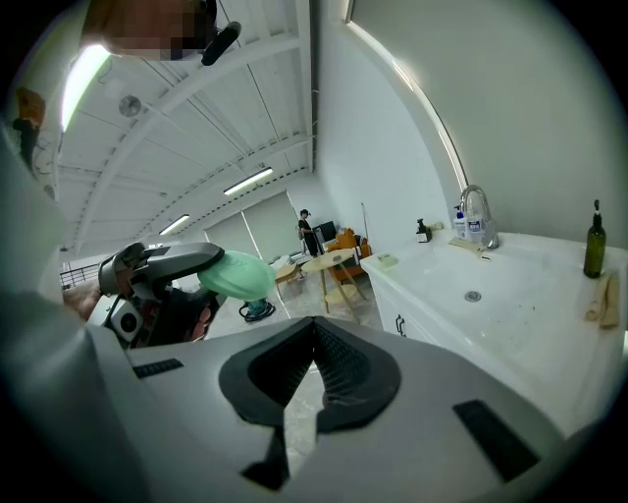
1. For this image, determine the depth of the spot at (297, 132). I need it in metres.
2.30
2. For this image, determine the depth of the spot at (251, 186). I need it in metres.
3.80
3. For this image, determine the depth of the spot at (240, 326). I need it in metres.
2.23
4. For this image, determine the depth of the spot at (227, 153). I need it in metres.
2.10
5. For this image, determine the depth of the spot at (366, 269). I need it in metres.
0.79
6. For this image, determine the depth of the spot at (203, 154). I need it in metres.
1.81
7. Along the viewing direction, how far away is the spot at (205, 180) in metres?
2.52
